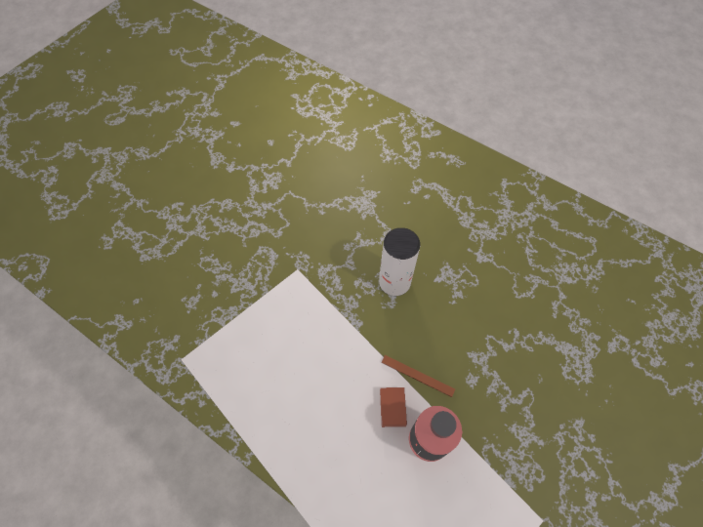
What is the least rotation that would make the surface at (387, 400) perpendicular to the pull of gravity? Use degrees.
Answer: 1
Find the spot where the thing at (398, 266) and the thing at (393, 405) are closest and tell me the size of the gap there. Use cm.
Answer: 15.4
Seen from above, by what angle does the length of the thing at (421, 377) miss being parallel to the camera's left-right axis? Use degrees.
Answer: 27
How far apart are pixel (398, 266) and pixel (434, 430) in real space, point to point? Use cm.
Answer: 23.5
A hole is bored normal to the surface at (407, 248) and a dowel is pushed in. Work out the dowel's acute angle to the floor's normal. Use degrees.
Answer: 1
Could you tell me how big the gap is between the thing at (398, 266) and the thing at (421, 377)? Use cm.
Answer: 10.2
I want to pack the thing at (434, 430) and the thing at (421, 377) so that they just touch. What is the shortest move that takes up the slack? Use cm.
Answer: 4.1
